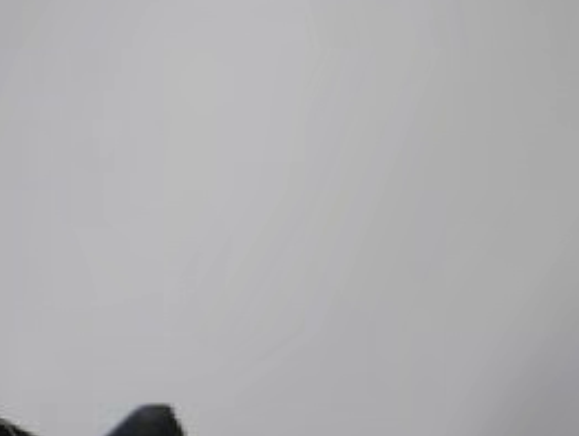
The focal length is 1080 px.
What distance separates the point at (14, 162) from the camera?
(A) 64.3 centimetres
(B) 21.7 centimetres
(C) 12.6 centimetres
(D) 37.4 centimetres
D
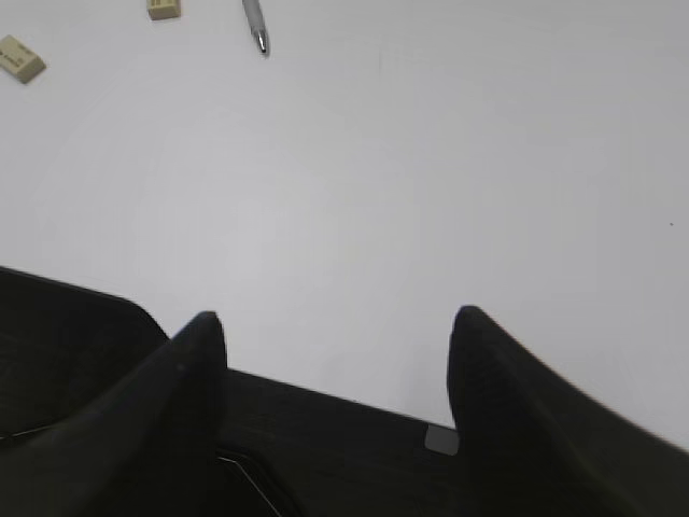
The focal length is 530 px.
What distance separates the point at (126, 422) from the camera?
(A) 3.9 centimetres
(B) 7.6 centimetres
B
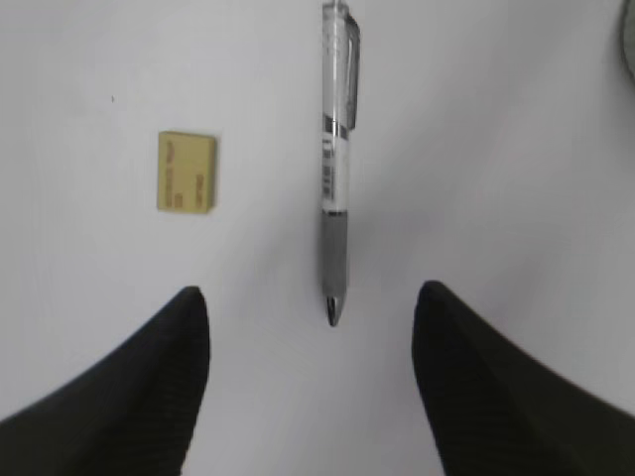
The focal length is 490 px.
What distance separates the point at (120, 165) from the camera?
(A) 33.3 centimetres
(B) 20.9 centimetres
B
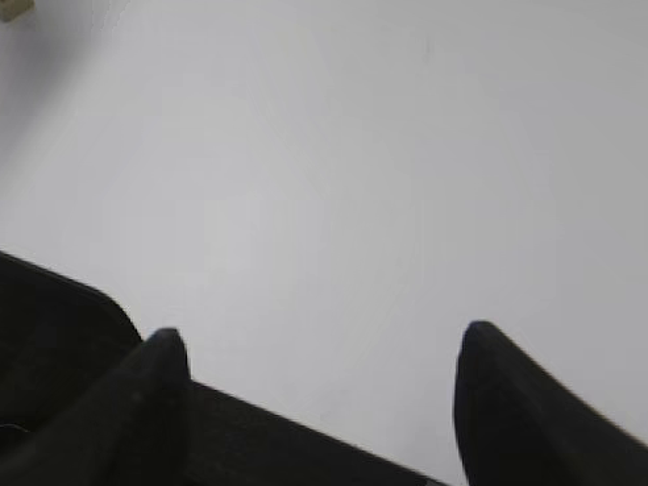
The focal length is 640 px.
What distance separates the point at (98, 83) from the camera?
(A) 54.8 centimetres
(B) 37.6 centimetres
B
